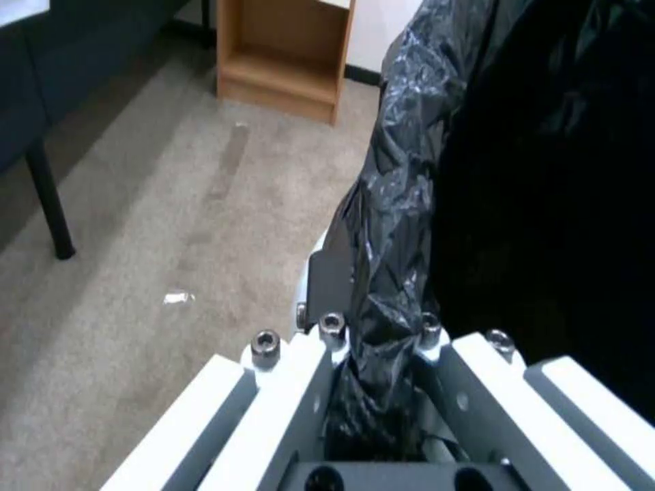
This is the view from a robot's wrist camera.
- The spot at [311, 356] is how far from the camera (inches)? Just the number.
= 3.3
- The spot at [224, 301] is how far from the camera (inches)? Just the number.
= 23.7
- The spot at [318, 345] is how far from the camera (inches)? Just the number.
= 3.4
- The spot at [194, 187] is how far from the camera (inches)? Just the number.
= 30.7
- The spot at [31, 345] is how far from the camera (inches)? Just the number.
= 19.0
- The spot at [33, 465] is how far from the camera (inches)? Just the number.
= 15.7
